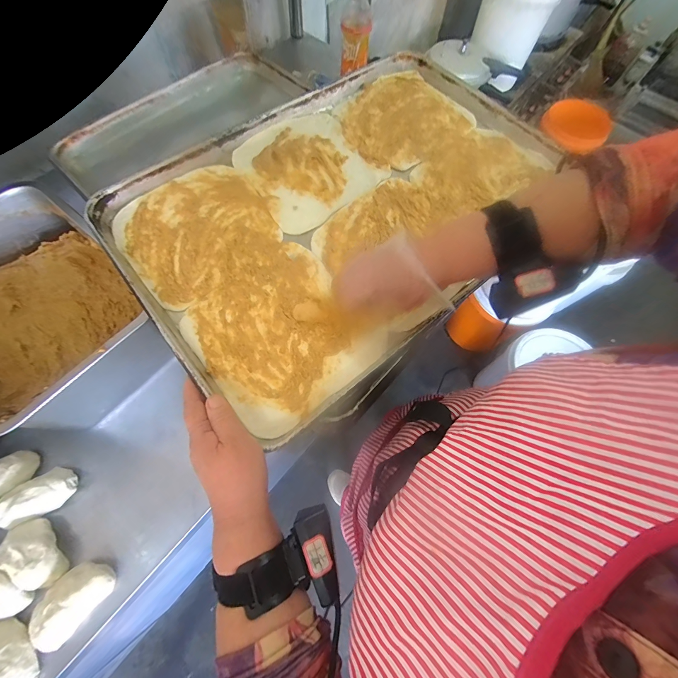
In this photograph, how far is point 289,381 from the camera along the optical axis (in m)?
0.339

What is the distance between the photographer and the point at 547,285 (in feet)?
0.874

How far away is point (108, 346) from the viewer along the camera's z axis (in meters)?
0.395

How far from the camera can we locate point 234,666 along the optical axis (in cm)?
21.5

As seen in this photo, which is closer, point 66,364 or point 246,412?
point 246,412

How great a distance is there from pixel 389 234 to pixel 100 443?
551 mm

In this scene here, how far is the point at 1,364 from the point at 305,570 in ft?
1.743

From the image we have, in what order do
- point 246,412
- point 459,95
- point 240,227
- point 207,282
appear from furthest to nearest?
point 459,95, point 240,227, point 207,282, point 246,412

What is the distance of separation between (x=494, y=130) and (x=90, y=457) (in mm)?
836

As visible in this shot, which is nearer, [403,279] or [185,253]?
[403,279]

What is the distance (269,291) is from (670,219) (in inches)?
13.96

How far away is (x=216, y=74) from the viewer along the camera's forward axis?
1.882ft

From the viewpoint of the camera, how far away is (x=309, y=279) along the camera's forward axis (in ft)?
1.287

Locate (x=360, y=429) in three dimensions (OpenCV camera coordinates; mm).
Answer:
(88, 370, 1277)

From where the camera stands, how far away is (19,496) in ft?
1.389

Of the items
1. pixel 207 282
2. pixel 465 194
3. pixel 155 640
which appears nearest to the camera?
pixel 207 282

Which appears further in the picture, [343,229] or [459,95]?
[459,95]

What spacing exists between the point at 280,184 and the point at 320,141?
10.6 centimetres

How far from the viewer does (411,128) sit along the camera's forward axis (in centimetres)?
49.8

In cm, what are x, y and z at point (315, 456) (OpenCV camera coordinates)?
(-9.0, 45.5, 120.0)

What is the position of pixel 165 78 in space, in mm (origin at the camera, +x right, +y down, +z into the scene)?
(-434, -654, 781)

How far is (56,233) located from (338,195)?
0.519m

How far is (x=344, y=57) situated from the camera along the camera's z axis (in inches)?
28.98
